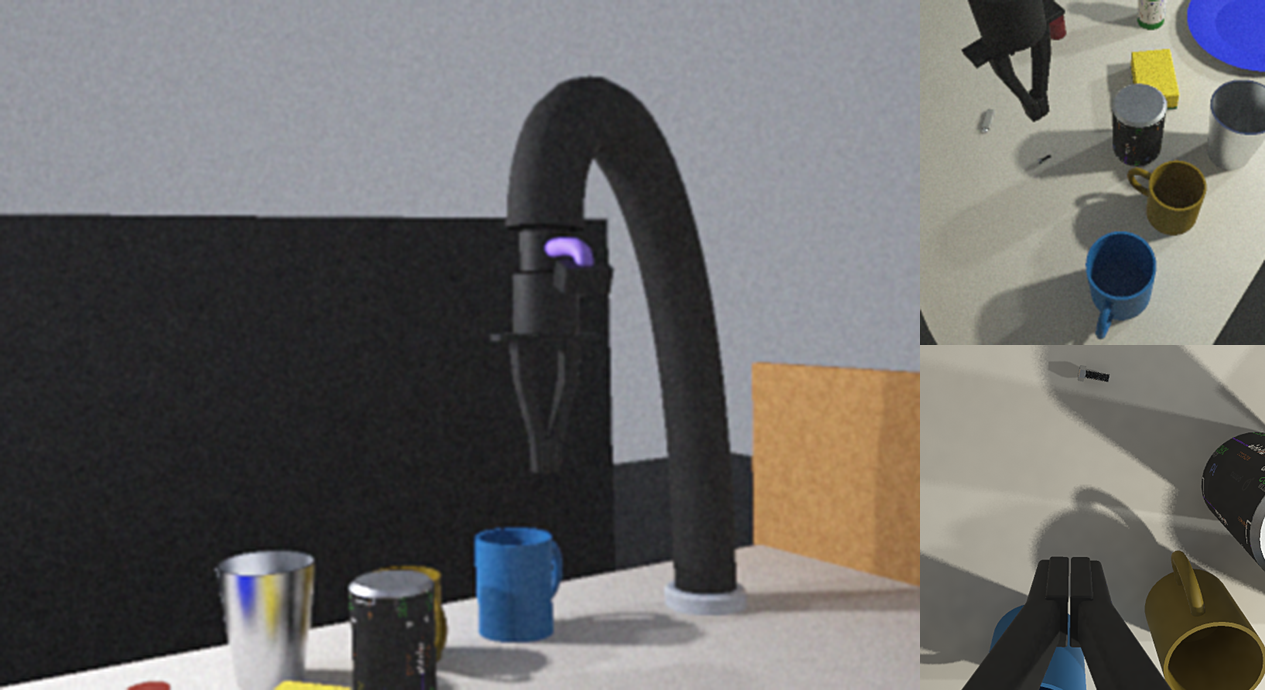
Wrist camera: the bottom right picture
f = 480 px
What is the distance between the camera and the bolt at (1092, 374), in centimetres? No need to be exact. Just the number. 34
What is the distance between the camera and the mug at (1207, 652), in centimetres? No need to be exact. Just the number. 40
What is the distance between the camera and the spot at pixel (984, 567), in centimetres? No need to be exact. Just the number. 39
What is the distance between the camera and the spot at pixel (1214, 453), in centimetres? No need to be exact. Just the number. 36
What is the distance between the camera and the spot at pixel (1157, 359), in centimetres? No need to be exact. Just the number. 34
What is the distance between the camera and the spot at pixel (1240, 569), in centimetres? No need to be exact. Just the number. 40
